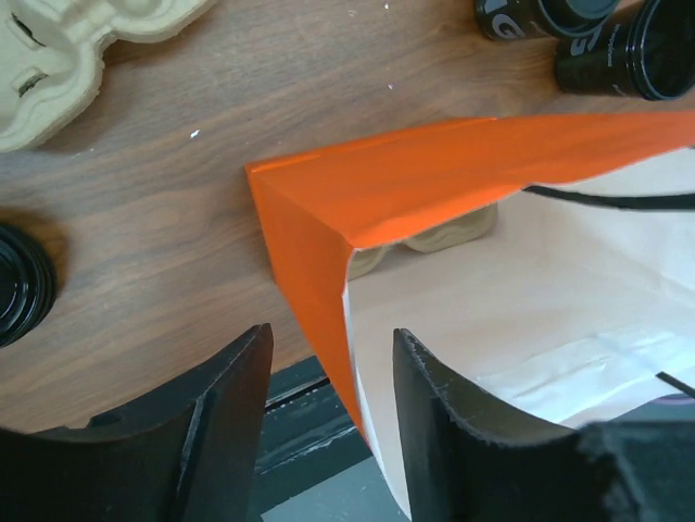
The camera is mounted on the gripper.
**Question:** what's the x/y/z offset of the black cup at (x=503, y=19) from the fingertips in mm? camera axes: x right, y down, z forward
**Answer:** (133, -230, 203)

